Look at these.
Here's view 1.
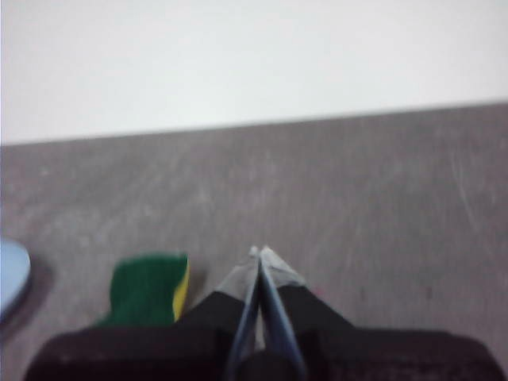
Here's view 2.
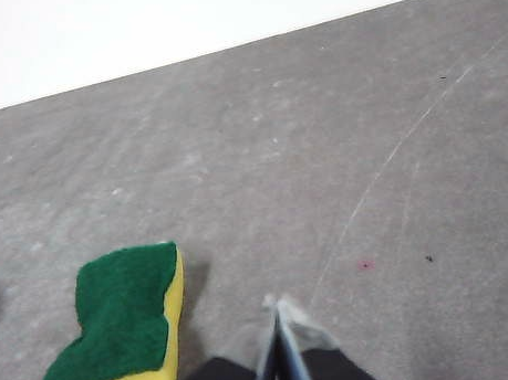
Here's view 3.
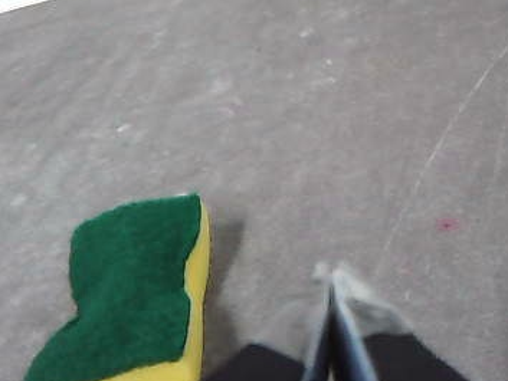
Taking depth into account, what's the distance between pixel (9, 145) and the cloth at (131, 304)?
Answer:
about 29.8 cm
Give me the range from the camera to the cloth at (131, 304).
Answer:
about 27.4 cm
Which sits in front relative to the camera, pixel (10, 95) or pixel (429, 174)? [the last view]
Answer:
pixel (429, 174)
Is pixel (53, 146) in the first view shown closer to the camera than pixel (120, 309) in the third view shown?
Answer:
no
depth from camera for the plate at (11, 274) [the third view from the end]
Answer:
about 37.1 cm
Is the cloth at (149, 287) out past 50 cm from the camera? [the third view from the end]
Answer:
no
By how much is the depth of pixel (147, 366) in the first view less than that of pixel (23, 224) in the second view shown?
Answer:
42.6 cm
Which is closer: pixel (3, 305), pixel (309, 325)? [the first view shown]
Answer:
pixel (309, 325)
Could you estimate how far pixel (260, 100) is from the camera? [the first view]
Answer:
about 76.2 cm
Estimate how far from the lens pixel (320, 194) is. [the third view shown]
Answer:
about 34.3 cm
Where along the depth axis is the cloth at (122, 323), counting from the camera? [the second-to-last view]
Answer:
about 26.6 cm
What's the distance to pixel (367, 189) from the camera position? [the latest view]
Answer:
about 33.3 cm
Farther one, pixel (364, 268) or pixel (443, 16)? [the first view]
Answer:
pixel (443, 16)
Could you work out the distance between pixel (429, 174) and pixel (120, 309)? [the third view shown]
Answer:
about 16.1 cm
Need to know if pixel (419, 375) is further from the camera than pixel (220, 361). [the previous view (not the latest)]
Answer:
yes
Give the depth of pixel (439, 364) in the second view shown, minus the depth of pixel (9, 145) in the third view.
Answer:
-30.0 cm
